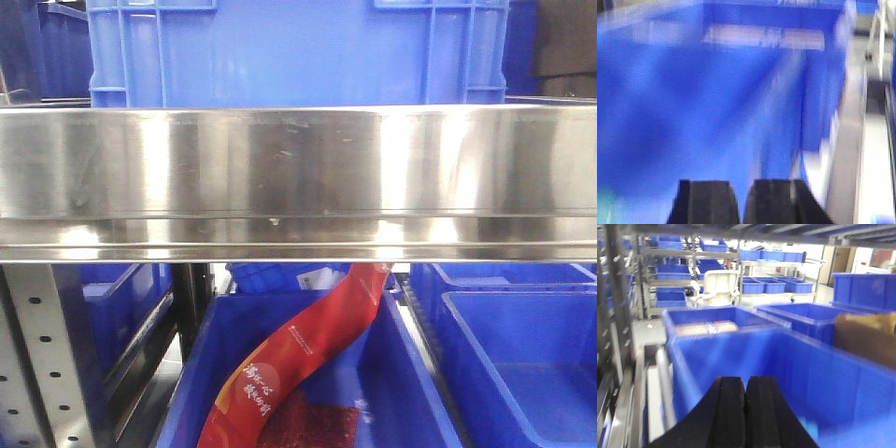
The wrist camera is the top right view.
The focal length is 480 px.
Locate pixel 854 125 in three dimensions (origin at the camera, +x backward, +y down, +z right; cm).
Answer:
(-73.7, 2.1, 16.5)

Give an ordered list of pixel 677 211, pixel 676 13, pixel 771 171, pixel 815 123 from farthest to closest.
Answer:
pixel 676 13 > pixel 815 123 > pixel 771 171 > pixel 677 211

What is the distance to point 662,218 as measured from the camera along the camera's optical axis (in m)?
0.242

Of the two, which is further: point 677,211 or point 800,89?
point 800,89

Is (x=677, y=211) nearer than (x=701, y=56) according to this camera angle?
Yes

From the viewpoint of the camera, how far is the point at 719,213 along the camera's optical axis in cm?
10.2

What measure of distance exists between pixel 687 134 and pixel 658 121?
0.044m

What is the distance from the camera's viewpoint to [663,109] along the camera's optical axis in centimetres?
64.3

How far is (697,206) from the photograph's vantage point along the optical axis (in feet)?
0.345

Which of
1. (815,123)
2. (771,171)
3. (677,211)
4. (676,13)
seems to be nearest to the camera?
(677,211)

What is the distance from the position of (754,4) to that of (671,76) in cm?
44.4

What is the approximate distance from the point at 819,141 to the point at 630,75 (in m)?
0.266

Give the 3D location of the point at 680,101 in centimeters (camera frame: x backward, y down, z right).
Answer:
(-63.2, -1.4, -8.8)

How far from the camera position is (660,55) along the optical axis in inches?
24.25

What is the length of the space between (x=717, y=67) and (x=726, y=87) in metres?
0.028

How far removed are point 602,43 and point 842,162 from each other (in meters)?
0.354

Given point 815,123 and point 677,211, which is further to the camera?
point 815,123

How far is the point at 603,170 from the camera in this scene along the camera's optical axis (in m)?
0.632

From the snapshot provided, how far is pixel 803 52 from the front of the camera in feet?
1.861

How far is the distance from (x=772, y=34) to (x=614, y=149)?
1.497ft

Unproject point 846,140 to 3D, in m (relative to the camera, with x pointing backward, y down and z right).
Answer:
(-0.696, 0.040, 0.144)

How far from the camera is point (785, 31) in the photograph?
0.980 m

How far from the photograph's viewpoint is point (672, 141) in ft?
2.133
